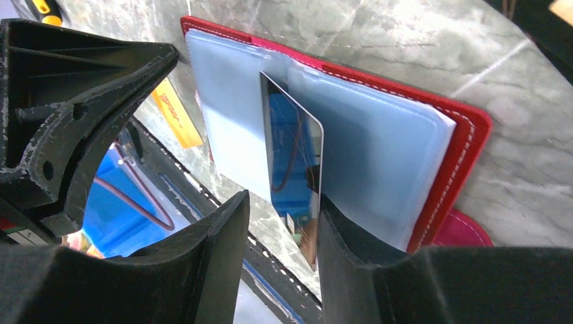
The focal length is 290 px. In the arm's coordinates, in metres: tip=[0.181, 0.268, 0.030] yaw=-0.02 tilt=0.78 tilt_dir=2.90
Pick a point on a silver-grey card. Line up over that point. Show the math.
Silver-grey card: at (298, 163)
Where the gripper would land: (287, 192)
Gap right in the picture ~ 0.004 m
Gap up in the picture ~ 0.019 m
Picture right, in the arm's axes = (cos(yaw), sin(yaw)) = (cos(-0.02), sin(-0.02)) = (1.000, -0.020)
Picture up, in the arm's axes = (-sin(yaw), cos(yaw)) = (0.020, 1.000)
Move = gap right * picture right + gap up * picture up = 0.004 * (1.000, -0.020) + 0.019 * (0.020, 1.000) = (0.004, 0.019) m
New position = tip + move = (0.181, 0.268) + (0.004, 0.019) = (0.185, 0.287) m
Distance to move = sqrt(0.004**2 + 0.019**2) = 0.019 m
Already lined up (within 0.02 m)? 0.019 < 0.02, so yes
